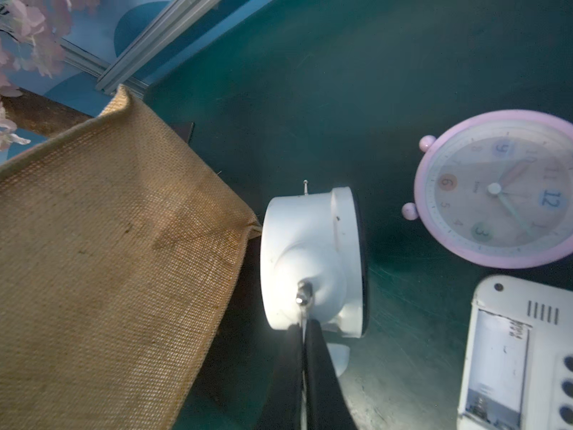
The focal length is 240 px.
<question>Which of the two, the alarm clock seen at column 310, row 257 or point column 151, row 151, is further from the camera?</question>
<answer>Point column 151, row 151.</answer>
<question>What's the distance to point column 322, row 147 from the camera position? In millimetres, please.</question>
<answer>255 millimetres.</answer>
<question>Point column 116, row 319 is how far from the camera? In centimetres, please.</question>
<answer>17.1 centimetres.</answer>
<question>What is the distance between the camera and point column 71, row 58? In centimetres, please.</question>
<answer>57.5 centimetres.</answer>
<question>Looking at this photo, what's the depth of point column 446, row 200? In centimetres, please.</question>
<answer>15.2 centimetres.</answer>
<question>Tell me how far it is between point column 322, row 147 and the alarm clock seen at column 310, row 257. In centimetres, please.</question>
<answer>17.8 centimetres.</answer>
